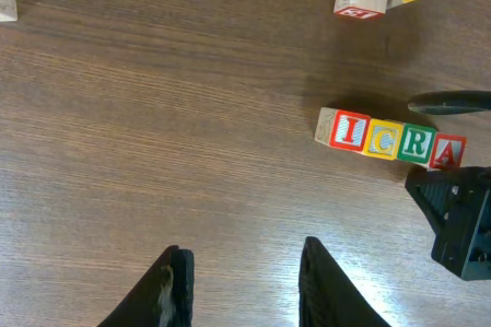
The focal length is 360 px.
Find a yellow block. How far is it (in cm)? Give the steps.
Pixel: (384, 133)
Edge pixels: (379, 158), (387, 122)
Size in pixels = √((387 - 379)² + (158 - 122)²) = 37 px
Actual size ≈ 3.0 cm
Distance = focal length × actual size / size in pixels = 360 × 3.0 / 37 = 29.2 cm
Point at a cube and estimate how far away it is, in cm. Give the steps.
Pixel: (343, 126)
Edge pixels: (318, 124), (365, 135)
Size in pixels = √((365 - 318)² + (135 - 124)²) = 48 px
Actual size ≈ 3.8 cm
Distance = focal length × actual size / size in pixels = 360 × 3.8 / 48 = 28.5 cm
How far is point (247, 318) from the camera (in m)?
0.323
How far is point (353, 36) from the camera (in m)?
0.298
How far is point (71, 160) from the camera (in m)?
0.277
